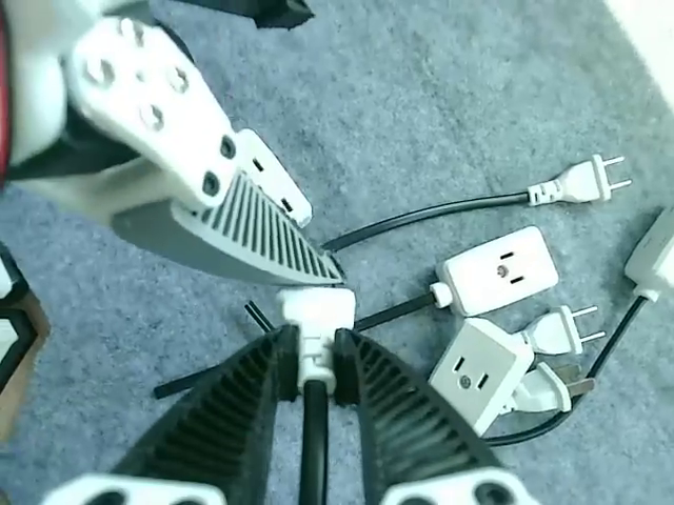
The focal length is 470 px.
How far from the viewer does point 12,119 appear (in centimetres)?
7.2

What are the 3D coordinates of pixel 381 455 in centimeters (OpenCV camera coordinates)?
(0.6, 3.5, 8.3)

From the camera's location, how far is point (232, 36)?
23.9 cm

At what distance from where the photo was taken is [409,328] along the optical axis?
0.231 m

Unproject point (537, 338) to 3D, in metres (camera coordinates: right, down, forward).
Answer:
(0.091, 0.041, 0.229)

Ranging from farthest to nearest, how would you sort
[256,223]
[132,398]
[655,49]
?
1. [655,49]
2. [132,398]
3. [256,223]

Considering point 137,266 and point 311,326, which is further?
point 137,266

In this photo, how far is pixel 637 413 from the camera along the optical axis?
0.241 m

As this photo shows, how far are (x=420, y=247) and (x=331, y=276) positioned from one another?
0.099m

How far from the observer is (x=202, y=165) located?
3.96 inches

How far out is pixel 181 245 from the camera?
0.380 feet

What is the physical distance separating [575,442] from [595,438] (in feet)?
0.036

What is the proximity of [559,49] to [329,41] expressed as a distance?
0.129 meters

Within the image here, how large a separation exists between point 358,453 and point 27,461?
0.141 meters

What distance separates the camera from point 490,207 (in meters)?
0.246

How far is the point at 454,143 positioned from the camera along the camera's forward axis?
0.248 m

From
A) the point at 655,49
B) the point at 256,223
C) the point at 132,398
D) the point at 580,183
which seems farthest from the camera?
the point at 655,49

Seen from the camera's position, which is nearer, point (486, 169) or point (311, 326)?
point (311, 326)

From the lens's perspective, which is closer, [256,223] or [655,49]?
[256,223]

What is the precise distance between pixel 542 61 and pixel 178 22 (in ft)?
0.634

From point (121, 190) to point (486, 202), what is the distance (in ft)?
0.599

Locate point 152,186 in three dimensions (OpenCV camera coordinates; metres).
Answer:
(-0.042, -0.014, 0.102)

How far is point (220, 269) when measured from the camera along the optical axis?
0.413ft
